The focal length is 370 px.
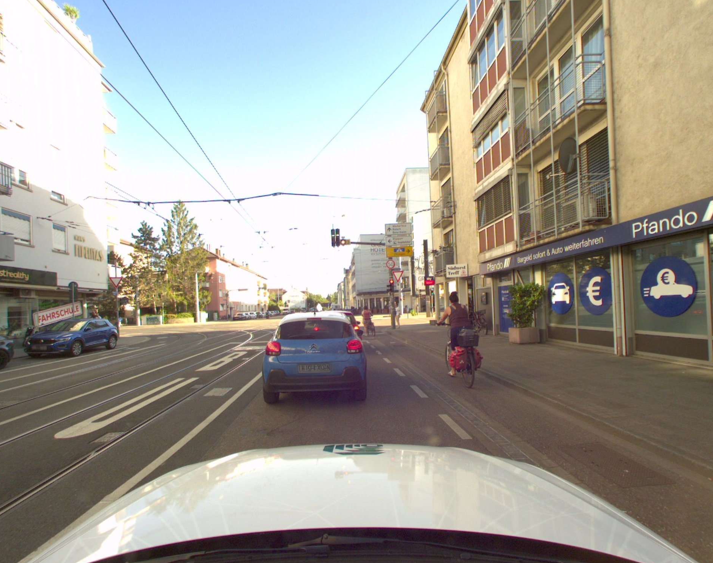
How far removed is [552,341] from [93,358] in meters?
16.1

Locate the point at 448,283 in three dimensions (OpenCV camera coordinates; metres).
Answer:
(5.31, 0.16, 21.26)

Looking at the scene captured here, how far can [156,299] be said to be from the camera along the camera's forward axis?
56769mm

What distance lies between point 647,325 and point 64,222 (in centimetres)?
2628

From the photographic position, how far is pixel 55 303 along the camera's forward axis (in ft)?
69.4

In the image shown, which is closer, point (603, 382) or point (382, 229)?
point (603, 382)

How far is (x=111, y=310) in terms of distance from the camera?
59471mm

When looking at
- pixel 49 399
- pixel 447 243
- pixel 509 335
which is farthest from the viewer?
pixel 447 243

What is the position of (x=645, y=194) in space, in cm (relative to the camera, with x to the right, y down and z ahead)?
(597, -175, 783)

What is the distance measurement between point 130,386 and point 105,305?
63.1 metres

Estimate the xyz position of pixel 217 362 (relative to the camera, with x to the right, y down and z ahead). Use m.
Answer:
(-4.16, 2.41, 10.67)

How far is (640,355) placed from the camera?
792cm

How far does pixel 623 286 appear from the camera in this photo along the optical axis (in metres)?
8.28

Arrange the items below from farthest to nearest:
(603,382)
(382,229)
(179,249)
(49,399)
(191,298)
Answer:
(191,298) > (179,249) > (382,229) > (49,399) > (603,382)

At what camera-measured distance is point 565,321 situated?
11528 mm

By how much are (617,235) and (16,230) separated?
23.7 m

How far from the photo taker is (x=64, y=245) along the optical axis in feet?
66.8

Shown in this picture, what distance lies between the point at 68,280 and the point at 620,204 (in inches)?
995

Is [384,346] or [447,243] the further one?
[447,243]

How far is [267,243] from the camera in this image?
21132 millimetres

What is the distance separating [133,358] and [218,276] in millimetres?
61051

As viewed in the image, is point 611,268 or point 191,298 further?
point 191,298

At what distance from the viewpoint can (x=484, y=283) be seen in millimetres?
16076
